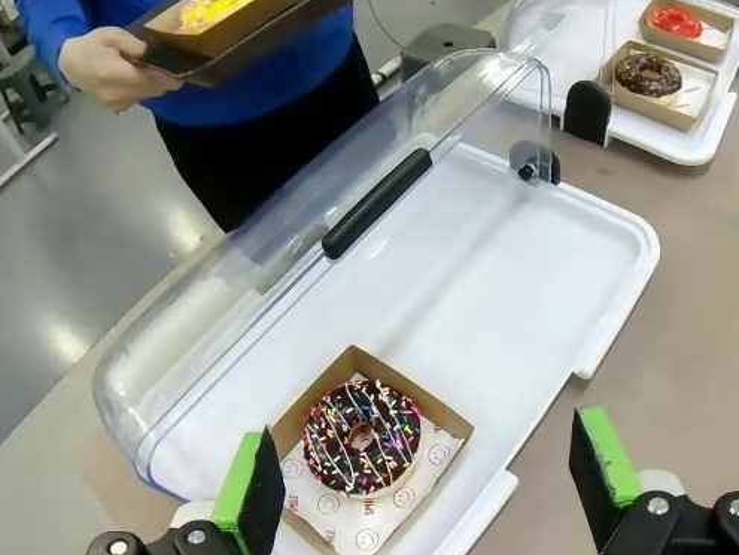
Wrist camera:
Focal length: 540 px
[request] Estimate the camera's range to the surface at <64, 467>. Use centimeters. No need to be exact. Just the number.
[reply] 145
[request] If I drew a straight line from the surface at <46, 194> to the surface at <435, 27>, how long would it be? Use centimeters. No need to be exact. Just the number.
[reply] 201
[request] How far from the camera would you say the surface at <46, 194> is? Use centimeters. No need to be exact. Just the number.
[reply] 237
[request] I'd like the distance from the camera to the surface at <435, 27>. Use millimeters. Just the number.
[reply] 1754
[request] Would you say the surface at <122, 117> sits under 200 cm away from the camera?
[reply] nope
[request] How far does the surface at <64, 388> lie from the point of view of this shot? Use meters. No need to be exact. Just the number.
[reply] 1.64
